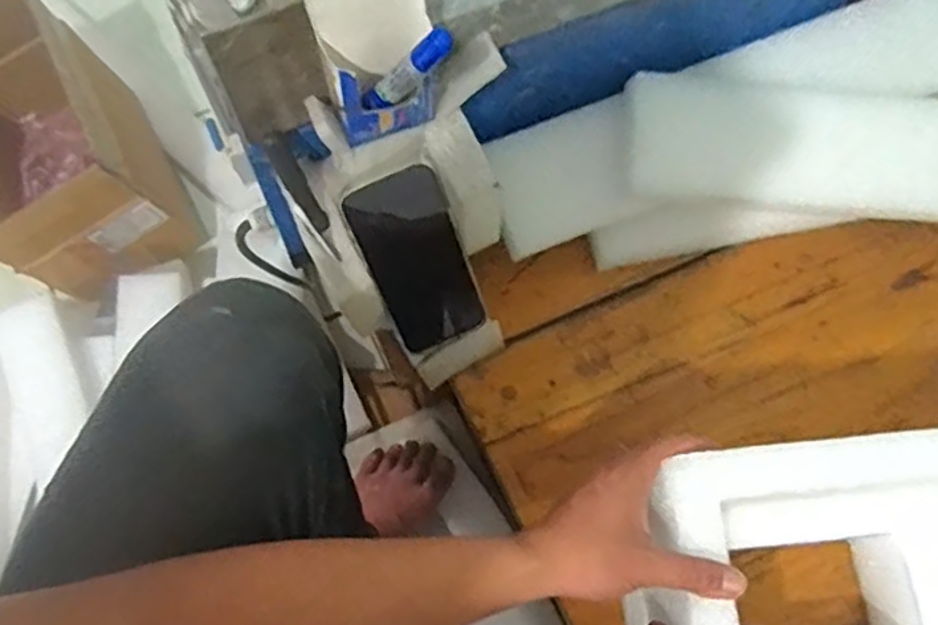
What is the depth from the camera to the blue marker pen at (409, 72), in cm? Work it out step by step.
Edges: (367, 107), (448, 29)
Actual size parallel to the image plane ~ 7.1 cm
Size in the image = sqrt((448 - 367)**2 + (107 - 29)**2) = 112 px
Focal length ~ 750 px
Distance from the camera = focal length * actual size / size in the image = 750 * 7.1 / 112 = 47.5 cm
